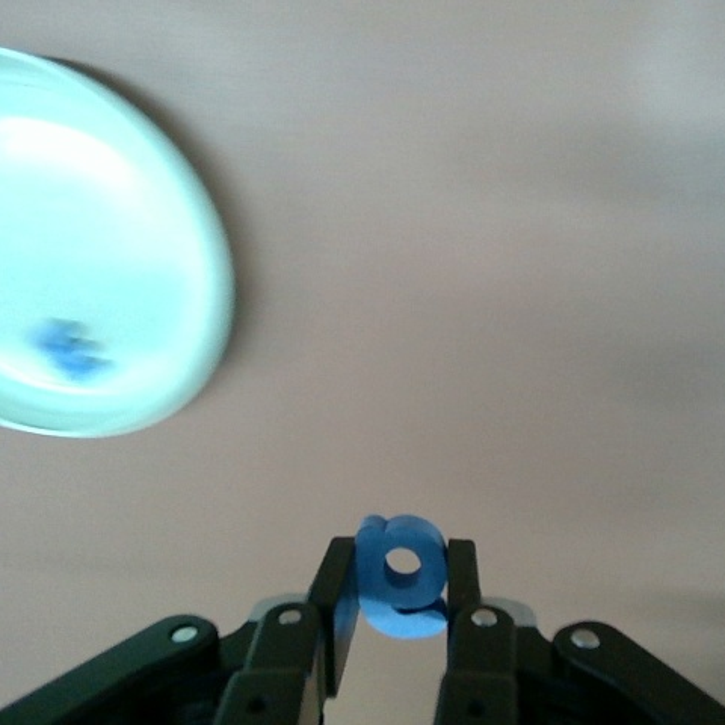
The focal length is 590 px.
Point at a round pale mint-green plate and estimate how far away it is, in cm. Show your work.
Pixel: (92, 295)
Edge pixels: (92, 80), (92, 435)
Span in the image = 435 - 80 = 355 px
True span ≈ 18.8 cm
Distance = focal length · true span / span in the image = 590 · 18.8 / 355 = 31.2 cm
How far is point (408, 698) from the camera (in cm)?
46.3
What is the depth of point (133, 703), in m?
0.09
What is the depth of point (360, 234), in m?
0.31
